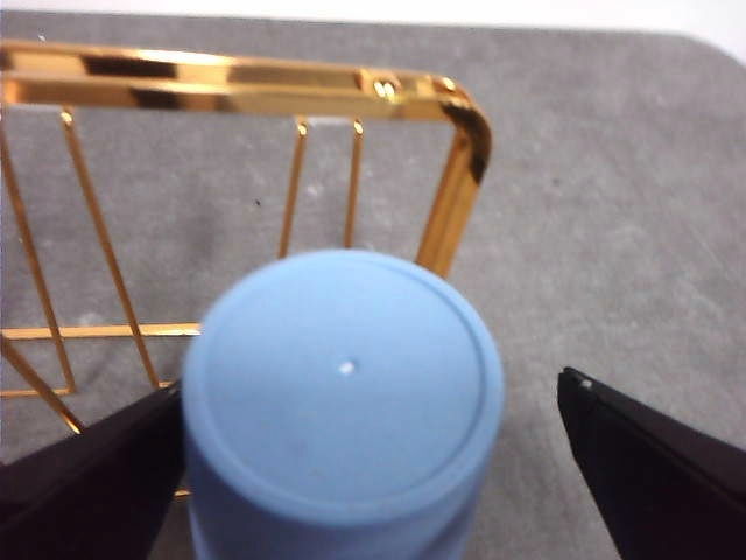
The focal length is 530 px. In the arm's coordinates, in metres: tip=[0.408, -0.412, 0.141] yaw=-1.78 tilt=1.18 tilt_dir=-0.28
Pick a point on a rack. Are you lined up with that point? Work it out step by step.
Rack: at (234, 88)
Where the gripper would land, going straight down: (381, 387)
Gap right in the image: about -0.041 m
Gap up in the image: about 0.030 m
Image right, in the arm's axes = (cos(yaw), sin(yaw)) = (cos(-1.78), sin(-1.78)) = (-0.208, -0.978)
Image up, in the arm's axes = (-sin(yaw), cos(yaw)) = (0.978, -0.208)
Move = gap right * image right + gap up * image up = -0.041 * (-0.208, -0.978) + 0.030 * (0.978, -0.208) = (0.038, 0.034) m
Target = tip + move = (0.408, -0.412) + (0.038, 0.034) = (0.446, -0.378) m
Length of the move = sqrt(0.038^2 + 0.034^2) = 0.051 m
Lined up (within 0.02 m)? 0.051 >= 0.02, so no
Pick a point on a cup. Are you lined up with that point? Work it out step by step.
Cup: at (344, 373)
Where the gripper would land, going straight down: (381, 387)
Gap right in the image: about -0.012 m
Gap up in the image: about -0.018 m, after correcting for the viewing angle (in raw pixels, the point is above the landing spot)
Image right, in the arm's axes = (cos(yaw), sin(yaw)) = (cos(-1.78), sin(-1.78)) = (-0.208, -0.978)
Image up, in the arm's axes = (-sin(yaw), cos(yaw)) = (0.978, -0.208)
Move = gap right * image right + gap up * image up = -0.012 * (-0.208, -0.978) + (-0.018) * (0.978, -0.208) = (-0.015, 0.015) m
Target = tip + move = (0.408, -0.412) + (-0.015, 0.015) = (0.393, -0.397) m
Length of the move = sqrt((-0.015)^2 + 0.015^2) = 0.021 m
Lined up (within 0.02 m)? 0.021 >= 0.02, so no
